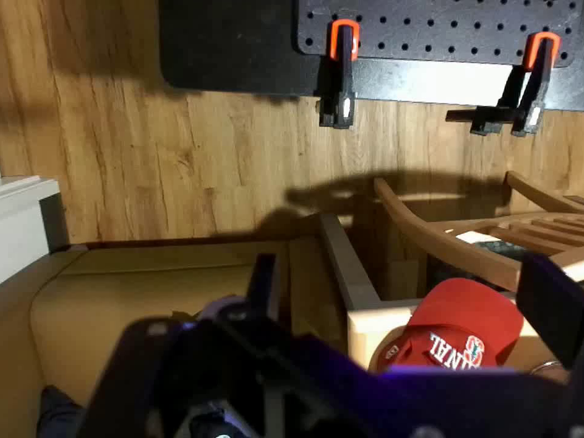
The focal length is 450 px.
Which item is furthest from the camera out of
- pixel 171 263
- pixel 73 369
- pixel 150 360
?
pixel 171 263

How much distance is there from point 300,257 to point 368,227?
376 millimetres

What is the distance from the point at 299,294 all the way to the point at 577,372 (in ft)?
2.849

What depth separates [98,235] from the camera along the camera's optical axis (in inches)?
55.81

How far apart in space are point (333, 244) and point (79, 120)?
0.846m

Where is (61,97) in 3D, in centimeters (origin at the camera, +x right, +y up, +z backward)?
(-66.4, 35.3, -132.8)

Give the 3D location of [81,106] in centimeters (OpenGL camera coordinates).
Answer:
(-61.0, 32.9, -133.3)

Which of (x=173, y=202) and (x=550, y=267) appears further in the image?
(x=173, y=202)

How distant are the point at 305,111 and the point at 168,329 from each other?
1.298 meters

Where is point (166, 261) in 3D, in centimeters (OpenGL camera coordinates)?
(-31.9, -10.9, -115.4)

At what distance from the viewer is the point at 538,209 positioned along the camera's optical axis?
1.441m

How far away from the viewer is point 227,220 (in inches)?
55.90

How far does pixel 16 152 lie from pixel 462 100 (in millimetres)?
1331

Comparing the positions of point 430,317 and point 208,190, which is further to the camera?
point 208,190

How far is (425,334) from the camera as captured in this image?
63.6 cm

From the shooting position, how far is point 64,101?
133.0cm

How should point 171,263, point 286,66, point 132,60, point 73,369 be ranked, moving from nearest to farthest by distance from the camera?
point 286,66 → point 73,369 → point 171,263 → point 132,60

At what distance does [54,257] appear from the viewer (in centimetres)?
124.2

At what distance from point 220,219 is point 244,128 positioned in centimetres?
29.4

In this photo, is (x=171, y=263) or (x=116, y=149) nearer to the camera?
(x=171, y=263)

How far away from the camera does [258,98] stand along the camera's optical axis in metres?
1.339

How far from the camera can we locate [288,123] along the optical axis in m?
1.361

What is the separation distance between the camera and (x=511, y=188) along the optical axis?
1.451 m
